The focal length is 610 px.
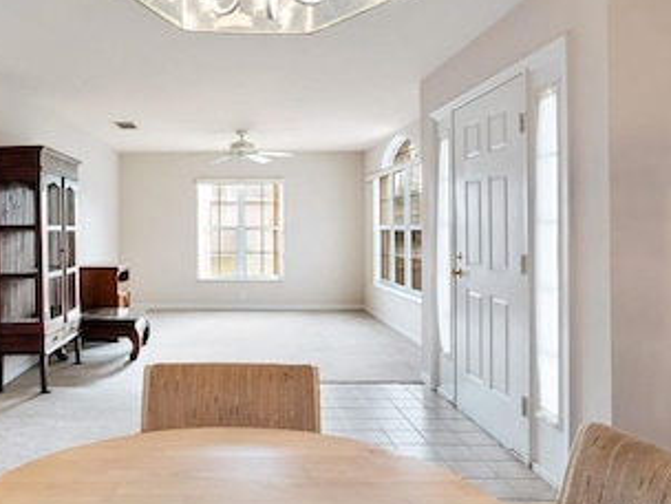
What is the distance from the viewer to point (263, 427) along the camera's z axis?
1.65 metres

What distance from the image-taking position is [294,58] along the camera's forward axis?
3.98 m

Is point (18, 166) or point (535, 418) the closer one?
point (535, 418)

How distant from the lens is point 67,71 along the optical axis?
3.99m

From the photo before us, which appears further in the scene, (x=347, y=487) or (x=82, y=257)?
(x=82, y=257)

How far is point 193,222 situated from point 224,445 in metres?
7.47

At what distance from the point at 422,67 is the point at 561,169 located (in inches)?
70.9

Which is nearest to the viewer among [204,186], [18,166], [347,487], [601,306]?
[347,487]

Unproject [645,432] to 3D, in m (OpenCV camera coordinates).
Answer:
(1.12, 0.67, 2.54)

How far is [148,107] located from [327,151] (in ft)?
12.4

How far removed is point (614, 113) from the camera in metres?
2.54

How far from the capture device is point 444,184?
446cm

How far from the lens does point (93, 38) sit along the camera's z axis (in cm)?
333

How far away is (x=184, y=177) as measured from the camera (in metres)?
8.51

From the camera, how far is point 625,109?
2.52 m

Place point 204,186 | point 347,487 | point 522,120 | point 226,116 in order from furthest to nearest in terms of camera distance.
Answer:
point 204,186, point 226,116, point 522,120, point 347,487

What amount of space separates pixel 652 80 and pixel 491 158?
1.18m

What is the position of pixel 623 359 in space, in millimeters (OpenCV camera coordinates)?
(1061, 401, 2563)

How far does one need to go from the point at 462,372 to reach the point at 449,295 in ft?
1.69

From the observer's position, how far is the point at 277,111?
5.73 metres

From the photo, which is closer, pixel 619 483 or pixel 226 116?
pixel 619 483

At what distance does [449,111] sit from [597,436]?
313cm

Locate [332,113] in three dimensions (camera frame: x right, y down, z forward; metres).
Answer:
(-0.08, -1.36, 5.97)
